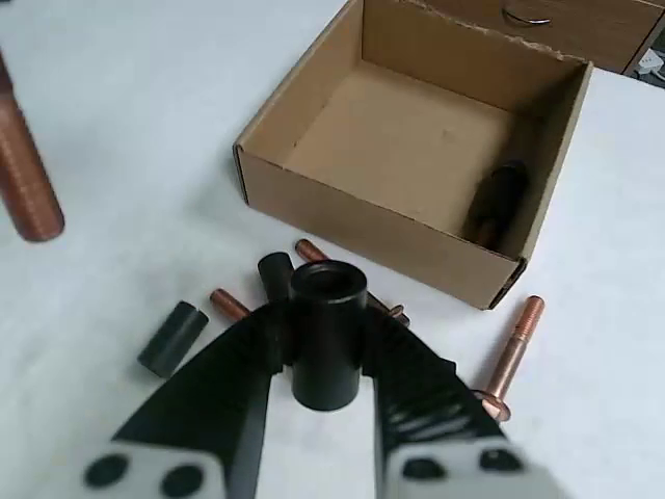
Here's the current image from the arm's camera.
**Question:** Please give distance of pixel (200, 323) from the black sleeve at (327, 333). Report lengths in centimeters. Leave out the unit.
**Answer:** 12.6

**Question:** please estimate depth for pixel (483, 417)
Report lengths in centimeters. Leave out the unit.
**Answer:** 8.9

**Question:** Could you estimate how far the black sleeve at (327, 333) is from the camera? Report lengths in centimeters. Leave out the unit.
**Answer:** 12.1

